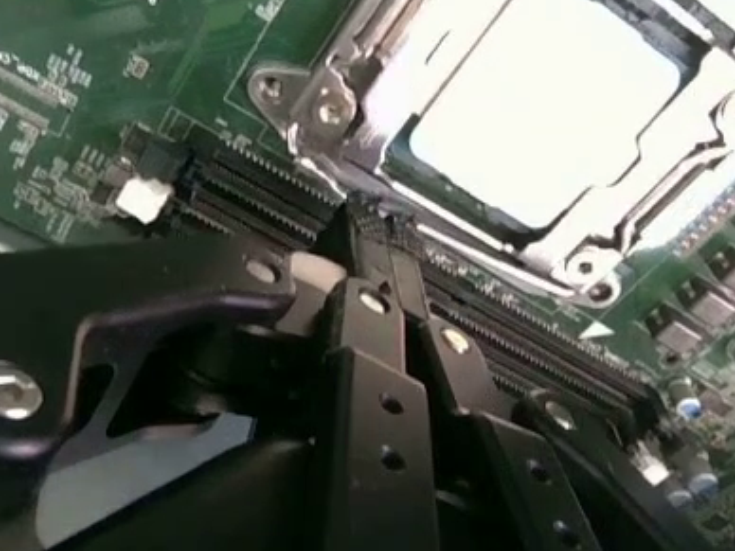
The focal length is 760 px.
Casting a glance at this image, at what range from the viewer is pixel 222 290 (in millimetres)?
100

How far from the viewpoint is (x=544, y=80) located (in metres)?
0.150

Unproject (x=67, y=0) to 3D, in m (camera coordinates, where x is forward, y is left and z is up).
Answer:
(0.145, 0.059, 0.054)

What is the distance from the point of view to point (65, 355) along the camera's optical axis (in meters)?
0.075

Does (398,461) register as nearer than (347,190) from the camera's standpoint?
Yes

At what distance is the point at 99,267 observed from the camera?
0.091 meters

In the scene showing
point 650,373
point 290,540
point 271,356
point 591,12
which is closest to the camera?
point 290,540

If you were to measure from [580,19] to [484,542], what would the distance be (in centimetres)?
9.9

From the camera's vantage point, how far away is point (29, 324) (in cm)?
7.6

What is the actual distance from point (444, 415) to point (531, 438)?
0.040 feet

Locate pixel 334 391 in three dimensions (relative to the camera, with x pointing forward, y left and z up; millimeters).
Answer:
(92, 4, -14)

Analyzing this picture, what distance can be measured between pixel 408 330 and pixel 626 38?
0.071 m

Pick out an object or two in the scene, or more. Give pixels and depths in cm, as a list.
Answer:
- closed cpu cover (357,57): 14.8 cm

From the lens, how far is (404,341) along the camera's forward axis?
11.6 centimetres

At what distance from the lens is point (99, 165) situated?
0.166 m

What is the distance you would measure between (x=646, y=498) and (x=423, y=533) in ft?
0.156

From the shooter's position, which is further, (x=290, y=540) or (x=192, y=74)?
(x=192, y=74)

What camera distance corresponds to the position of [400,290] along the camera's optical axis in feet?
0.436
